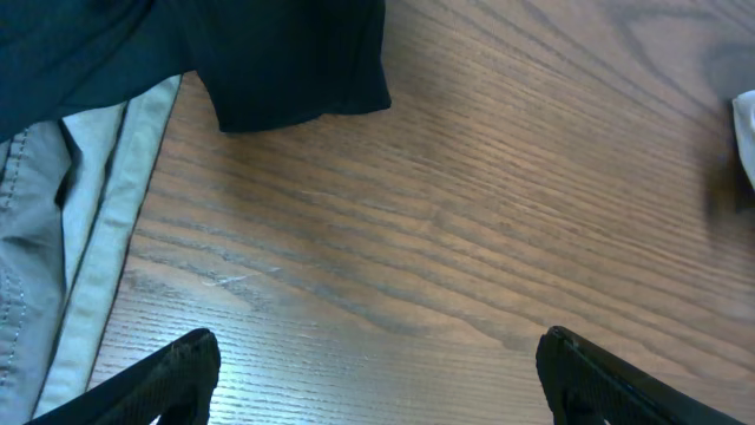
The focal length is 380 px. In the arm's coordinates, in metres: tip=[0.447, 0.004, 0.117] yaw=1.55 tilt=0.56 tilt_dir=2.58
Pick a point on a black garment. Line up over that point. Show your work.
Black garment: pixel (281, 54)
Spot straight below the gripper: (309, 276)
Error right in the image ≈ -0.020 m
Error up in the image ≈ 0.110 m
Image right, in the arm's axes = (cos(yaw), sin(yaw)) = (cos(1.55), sin(1.55)) = (0.021, 1.000)
Image up, in the arm's axes = (-sin(yaw), cos(yaw)) = (-1.000, 0.021)
Move = error right * image right + error up * image up = -0.020 * (0.021, 1.000) + 0.110 * (-1.000, 0.021) = (-0.110, -0.018) m
New position = tip + move = (0.447, 0.004) + (-0.110, -0.018) = (0.337, -0.014) m
Length of the move = sqrt((-0.110)^2 + (-0.018)^2) = 0.111 m
Lined up before moving (within 0.02 m)? 0.111 >= 0.02, so no
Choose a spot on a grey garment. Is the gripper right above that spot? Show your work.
Grey garment: pixel (35, 152)
Spot straight below the gripper: (309, 276)
Error right in the image ≈ -0.116 m
Error up in the image ≈ 0.058 m
Image right, in the arm's axes = (cos(yaw), sin(yaw)) = (cos(1.55), sin(1.55)) = (0.021, 1.000)
Image up, in the arm's axes = (-sin(yaw), cos(yaw)) = (-1.000, 0.021)
Move = error right * image right + error up * image up = -0.116 * (0.021, 1.000) + 0.058 * (-1.000, 0.021) = (-0.060, -0.115) m
New position = tip + move = (0.447, 0.004) + (-0.060, -0.115) = (0.387, -0.111) m
Length of the move = sqrt((-0.060)^2 + (-0.115)^2) = 0.130 m
Lined up (within 0.02 m)? 0.130 >= 0.02, so no
